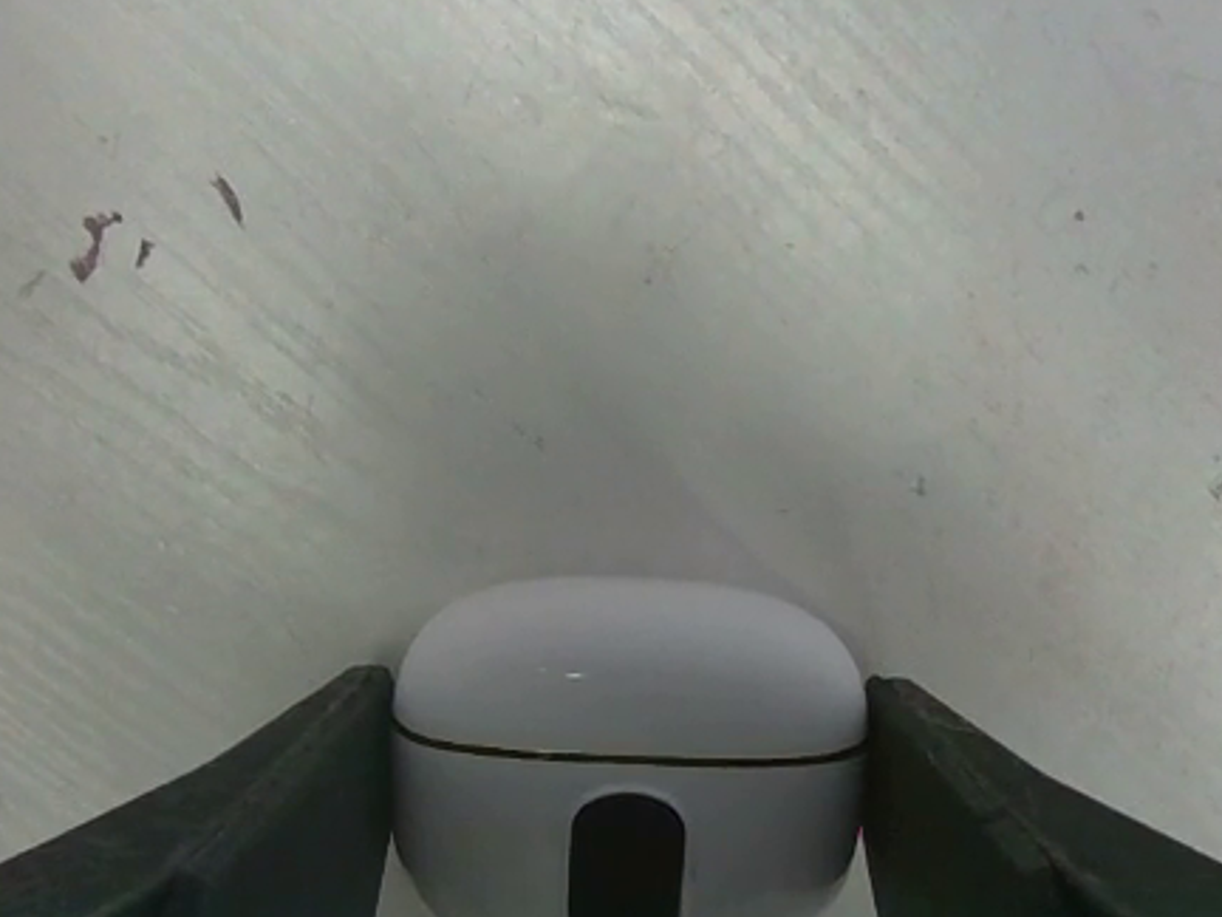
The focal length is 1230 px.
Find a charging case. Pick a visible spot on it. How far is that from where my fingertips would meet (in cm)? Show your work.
Where the fingertips would meet: pixel (625, 703), depth ~ 14.9 cm
Charging case: pixel (629, 711), depth ~ 12.7 cm
Forward = object depth - fingertip depth = 12.7 - 14.9 = -2.2 cm
Right of the fingertips ~ 0.1 cm
Down from the fingertips ~ -0.2 cm
Distance = sqrt(forward**2 + right**2 + down**2) = sqrt((-2.2)**2 + 0.1**2 + (-0.2)**2) = 2.2 cm
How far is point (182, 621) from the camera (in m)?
0.15
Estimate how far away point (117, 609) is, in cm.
14.9
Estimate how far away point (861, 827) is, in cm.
14.2
